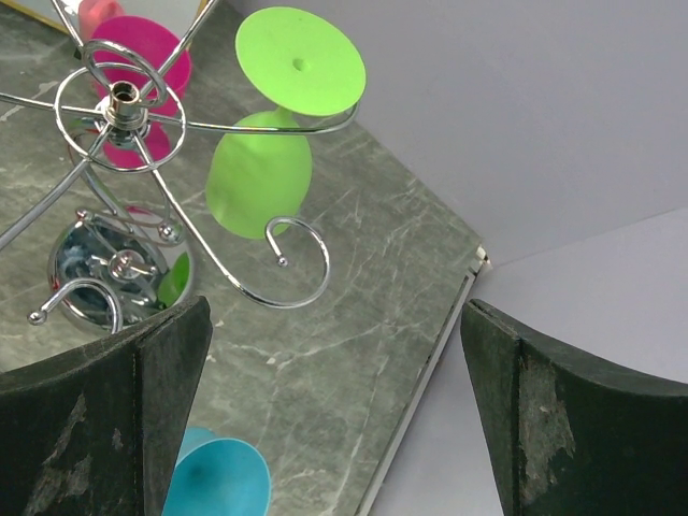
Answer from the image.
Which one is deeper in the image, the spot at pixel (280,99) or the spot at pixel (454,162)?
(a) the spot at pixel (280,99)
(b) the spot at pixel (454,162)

b

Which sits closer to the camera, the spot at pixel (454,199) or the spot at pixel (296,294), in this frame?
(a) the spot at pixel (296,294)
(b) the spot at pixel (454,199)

a

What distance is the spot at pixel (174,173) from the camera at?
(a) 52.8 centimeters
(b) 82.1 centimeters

a

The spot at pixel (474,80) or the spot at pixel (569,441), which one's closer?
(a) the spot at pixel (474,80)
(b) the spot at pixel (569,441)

b

